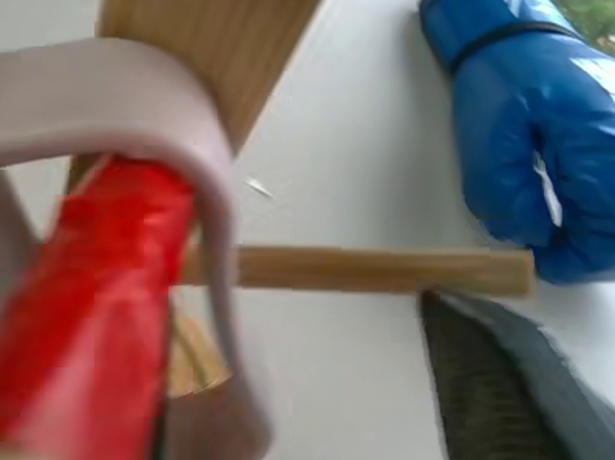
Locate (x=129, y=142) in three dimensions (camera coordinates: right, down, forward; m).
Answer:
(-0.020, -0.010, 0.066)

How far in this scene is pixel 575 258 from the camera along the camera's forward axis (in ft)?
1.073

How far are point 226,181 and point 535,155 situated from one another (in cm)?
29.7

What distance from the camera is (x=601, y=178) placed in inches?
12.00

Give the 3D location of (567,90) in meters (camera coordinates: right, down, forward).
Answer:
(0.132, -0.071, 0.329)

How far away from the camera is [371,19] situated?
1.402 feet

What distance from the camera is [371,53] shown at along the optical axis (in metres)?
0.402

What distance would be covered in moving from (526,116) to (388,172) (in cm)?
7.7

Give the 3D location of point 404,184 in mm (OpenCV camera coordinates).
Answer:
(51, -24, 334)

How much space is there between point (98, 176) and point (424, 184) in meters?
0.294

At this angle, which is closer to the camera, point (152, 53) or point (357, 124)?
point (152, 53)

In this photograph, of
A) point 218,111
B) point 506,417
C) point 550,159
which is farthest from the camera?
point 550,159

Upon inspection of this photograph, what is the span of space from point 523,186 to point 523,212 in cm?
1.4

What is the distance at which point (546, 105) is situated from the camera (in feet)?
1.076

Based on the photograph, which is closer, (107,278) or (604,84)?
(107,278)

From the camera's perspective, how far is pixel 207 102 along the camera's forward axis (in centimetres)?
8.9

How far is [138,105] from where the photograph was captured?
71 mm

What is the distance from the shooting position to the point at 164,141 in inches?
2.64

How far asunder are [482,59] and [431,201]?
0.352 ft

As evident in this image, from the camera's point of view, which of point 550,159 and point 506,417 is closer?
point 506,417

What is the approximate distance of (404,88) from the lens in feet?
1.295

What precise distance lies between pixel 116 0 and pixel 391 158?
0.888 feet

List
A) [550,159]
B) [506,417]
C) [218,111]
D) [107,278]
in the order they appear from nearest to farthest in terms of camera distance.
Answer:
[107,278] → [506,417] → [218,111] → [550,159]
